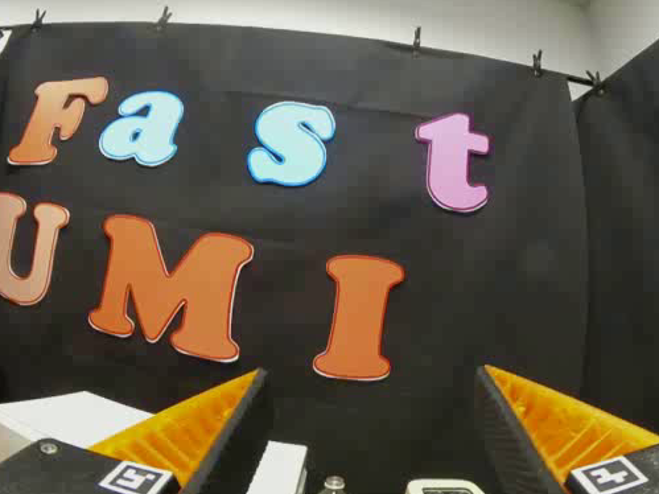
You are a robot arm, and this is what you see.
Quick one: depth of the spot at pixel (304, 160)? Answer in cm. Tell me briefly. Answer: Somewhere near 86.1cm.
In this photo, does the spot at pixel (208, 62) lie less than 200cm from the point the shot was taken from? (Y/N) Answer: Y
Along the viewing direction, how far away is the spot at pixel (157, 266)? Answer in cm. Tell me briefly. Answer: 80.3cm from the camera.
is the camera less than 120cm away from the spot at pixel (341, 352)
(Y/N) Answer: Y
